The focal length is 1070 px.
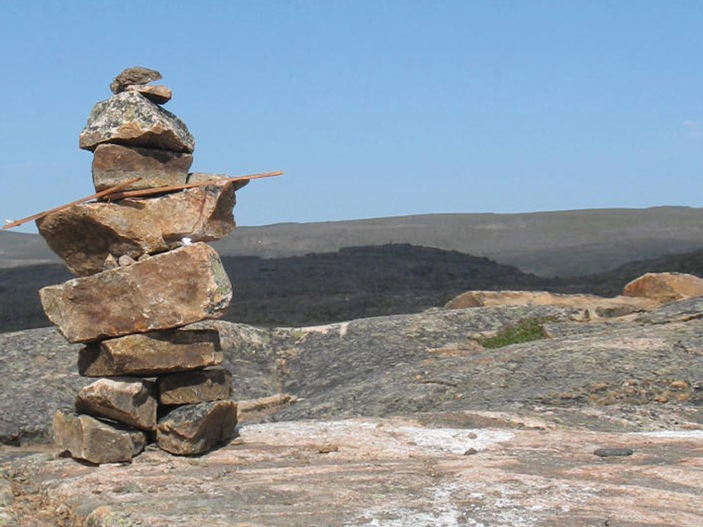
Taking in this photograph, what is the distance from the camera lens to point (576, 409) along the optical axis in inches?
508

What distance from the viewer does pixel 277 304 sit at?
86.9ft

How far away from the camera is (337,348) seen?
1900 cm

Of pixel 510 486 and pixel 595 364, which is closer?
pixel 510 486

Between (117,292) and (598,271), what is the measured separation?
108 feet

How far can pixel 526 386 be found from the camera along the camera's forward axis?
14.4 m

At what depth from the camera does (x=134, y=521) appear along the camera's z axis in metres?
8.18

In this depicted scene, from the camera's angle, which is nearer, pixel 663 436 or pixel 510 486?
pixel 510 486

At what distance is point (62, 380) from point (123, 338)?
298 inches

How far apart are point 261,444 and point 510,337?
8.96 metres

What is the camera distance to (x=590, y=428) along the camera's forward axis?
12102 mm

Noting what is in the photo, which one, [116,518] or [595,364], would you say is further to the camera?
[595,364]

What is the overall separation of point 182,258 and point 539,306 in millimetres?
11726

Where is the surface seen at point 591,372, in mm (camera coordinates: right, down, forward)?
(3239, 1473, 14491)

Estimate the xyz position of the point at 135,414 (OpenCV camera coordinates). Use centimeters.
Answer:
(-211, 147, 1047)

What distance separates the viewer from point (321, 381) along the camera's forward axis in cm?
1766

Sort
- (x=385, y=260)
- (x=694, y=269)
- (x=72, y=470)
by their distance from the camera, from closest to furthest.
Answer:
(x=72, y=470)
(x=694, y=269)
(x=385, y=260)

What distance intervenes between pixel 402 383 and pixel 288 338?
5004mm

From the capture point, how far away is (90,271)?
424 inches

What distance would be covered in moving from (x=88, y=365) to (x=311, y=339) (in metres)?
9.33

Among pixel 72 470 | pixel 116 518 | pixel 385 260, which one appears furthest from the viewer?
pixel 385 260

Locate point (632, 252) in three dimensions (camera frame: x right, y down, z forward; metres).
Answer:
(12.07, -0.47, 46.12)

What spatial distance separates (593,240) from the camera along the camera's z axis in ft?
169
